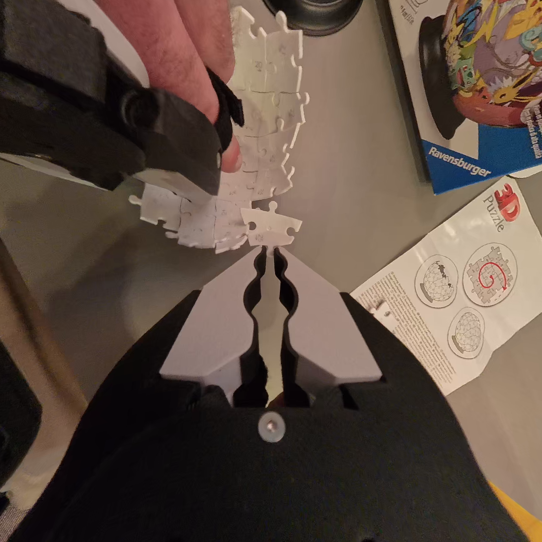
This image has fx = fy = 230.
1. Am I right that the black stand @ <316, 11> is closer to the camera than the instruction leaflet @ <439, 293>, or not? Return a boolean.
True
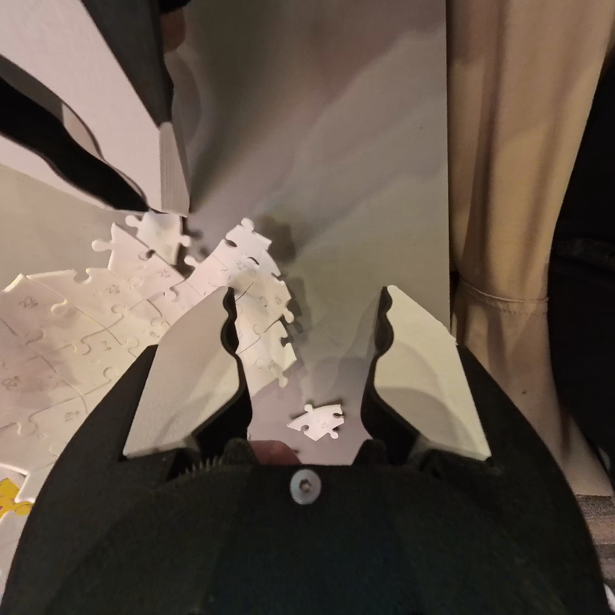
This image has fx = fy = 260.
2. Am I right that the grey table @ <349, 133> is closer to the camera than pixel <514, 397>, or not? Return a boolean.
True
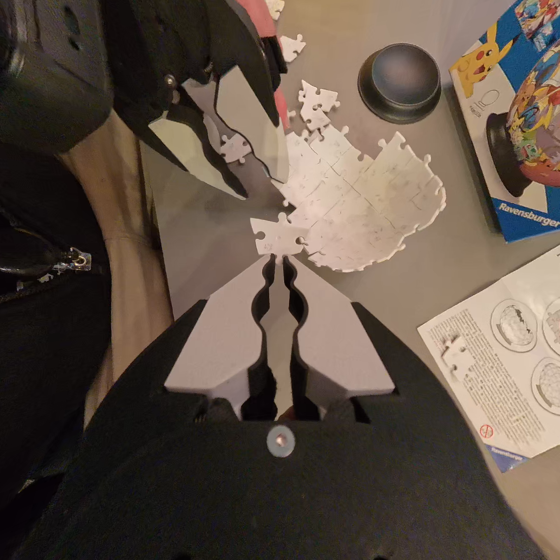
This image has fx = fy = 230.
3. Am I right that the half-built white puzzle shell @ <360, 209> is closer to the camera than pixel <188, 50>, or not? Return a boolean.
False
